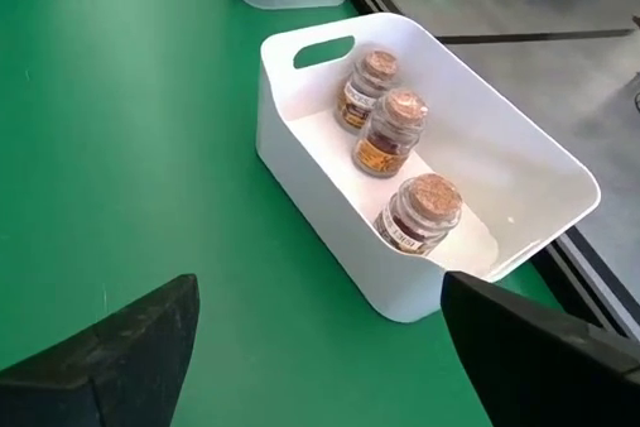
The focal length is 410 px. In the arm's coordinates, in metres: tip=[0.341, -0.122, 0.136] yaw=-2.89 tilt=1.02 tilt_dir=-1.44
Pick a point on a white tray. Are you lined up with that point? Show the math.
White tray: pixel (528, 188)
Where the gripper would land if lowered vertically: (249, 415)
Offset right in the image ≈ 0.175 m
Offset up in the image ≈ 0.139 m
Image right, in the arm's axes = (cos(yaw), sin(yaw)) = (cos(-2.89), sin(-2.89)) = (-0.969, -0.249)
Image up, in the arm's axes = (-sin(yaw), cos(yaw)) = (0.249, -0.969)
Move = offset right · image right + offset up · image up = 0.175 · (-0.969, -0.249) + 0.139 · (0.249, -0.969) = (-0.135, -0.178) m
New position = tip + move = (0.341, -0.122) + (-0.135, -0.178) = (0.206, -0.300) m
Length of the move = √((-0.135)² + (-0.178)²) = 0.223 m
Lined up (within 0.02 m)? 0.223 ≥ 0.02, so no
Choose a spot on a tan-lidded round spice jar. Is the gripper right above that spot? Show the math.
Tan-lidded round spice jar: pixel (371, 80)
Where the gripper would land if lowered vertically: (249, 415)
Offset right in the image ≈ 0.070 m
Offset up in the image ≈ 0.217 m
Image right, in the arm's axes = (cos(yaw), sin(yaw)) = (cos(-2.89), sin(-2.89)) = (-0.969, -0.249)
Image up, in the arm's axes = (-sin(yaw), cos(yaw)) = (0.249, -0.969)
Move = offset right · image right + offset up · image up = 0.070 · (-0.969, -0.249) + 0.217 · (0.249, -0.969) = (-0.014, -0.228) m
New position = tip + move = (0.341, -0.122) + (-0.014, -0.228) = (0.327, -0.350) m
Length of the move = √((-0.014)² + (-0.228)²) = 0.228 m
Lined up (within 0.02 m)? 0.228 ≥ 0.02, so no
